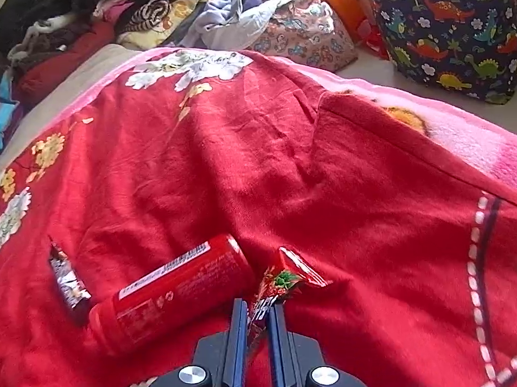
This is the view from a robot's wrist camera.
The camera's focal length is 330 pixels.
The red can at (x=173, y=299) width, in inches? 1.3 inches
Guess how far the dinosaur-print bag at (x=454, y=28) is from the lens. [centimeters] 68.2 centimeters
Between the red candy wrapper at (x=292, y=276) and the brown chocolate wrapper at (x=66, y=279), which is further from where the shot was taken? The brown chocolate wrapper
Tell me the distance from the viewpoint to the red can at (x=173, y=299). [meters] 0.163 meters
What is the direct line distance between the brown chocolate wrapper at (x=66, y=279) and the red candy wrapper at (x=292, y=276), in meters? 0.158 meters
